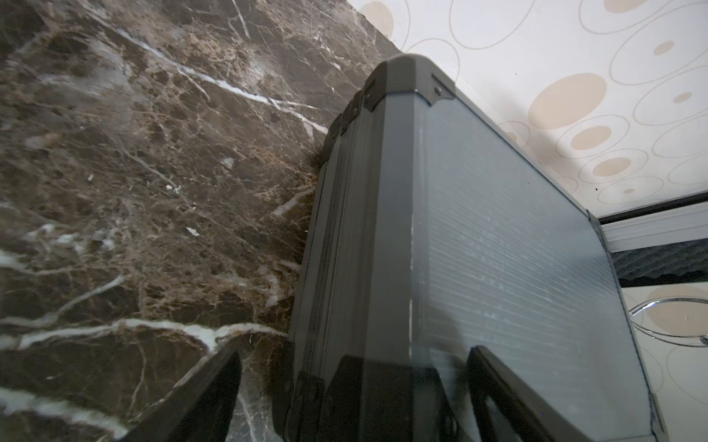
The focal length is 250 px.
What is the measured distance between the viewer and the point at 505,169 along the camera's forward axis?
17.6cm

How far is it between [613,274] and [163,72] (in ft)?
1.460

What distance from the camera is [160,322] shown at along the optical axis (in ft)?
0.419

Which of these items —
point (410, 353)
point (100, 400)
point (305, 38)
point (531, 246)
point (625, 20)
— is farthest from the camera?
point (625, 20)

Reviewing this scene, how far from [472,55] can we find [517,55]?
0.213 ft

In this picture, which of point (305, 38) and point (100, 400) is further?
point (305, 38)

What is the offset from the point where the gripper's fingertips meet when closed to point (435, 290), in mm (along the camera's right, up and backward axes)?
(34, 24, -5)

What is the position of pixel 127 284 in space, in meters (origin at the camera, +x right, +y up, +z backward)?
(-0.113, -0.030, -0.125)

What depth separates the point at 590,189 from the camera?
23.29 inches

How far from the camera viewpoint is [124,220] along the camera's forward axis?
132 millimetres

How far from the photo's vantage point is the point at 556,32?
0.347 m

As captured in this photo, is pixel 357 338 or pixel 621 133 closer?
pixel 357 338

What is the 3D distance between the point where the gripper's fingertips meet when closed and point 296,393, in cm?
4.3

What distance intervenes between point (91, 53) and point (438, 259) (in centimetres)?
22.2

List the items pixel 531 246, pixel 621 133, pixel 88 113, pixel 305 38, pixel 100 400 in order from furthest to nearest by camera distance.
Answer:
pixel 621 133 > pixel 305 38 > pixel 531 246 > pixel 88 113 > pixel 100 400

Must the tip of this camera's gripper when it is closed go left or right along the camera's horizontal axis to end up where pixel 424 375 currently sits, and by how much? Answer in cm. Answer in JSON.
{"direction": "right", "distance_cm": 2.5}

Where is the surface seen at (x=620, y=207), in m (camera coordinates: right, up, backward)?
(0.688, 0.032, -0.631)

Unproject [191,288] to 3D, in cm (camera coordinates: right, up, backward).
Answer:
(-9.0, -3.6, -13.9)

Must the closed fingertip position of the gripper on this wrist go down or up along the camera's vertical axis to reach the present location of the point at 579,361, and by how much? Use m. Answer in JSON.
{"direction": "down", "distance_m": 0.036}

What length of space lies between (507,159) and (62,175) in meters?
0.269

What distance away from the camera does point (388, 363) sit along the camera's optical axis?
8.4 centimetres

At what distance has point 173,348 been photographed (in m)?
0.128

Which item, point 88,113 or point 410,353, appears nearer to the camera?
point 410,353

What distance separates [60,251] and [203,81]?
0.128 metres

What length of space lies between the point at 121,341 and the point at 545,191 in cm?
30.5

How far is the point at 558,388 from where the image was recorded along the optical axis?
0.451 ft

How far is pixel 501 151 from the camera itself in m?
0.182
